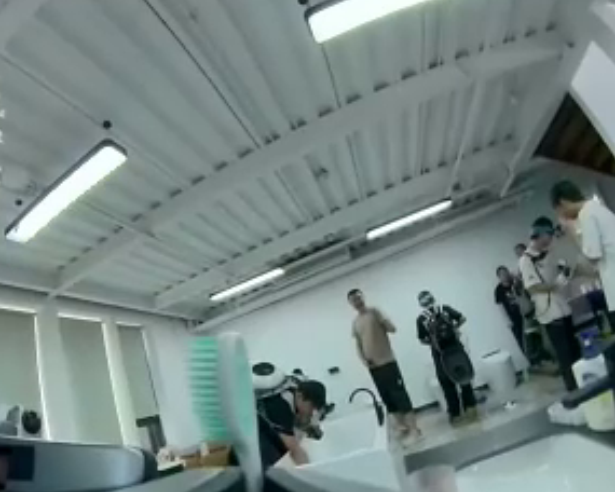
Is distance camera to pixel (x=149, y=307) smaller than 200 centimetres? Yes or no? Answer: No
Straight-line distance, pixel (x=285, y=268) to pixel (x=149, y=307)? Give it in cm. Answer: 199.3
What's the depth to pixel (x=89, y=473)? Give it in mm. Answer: 105
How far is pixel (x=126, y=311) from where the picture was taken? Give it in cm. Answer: 399.3
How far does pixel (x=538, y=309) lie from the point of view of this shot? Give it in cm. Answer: 265.8
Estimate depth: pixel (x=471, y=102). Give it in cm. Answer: 282.9
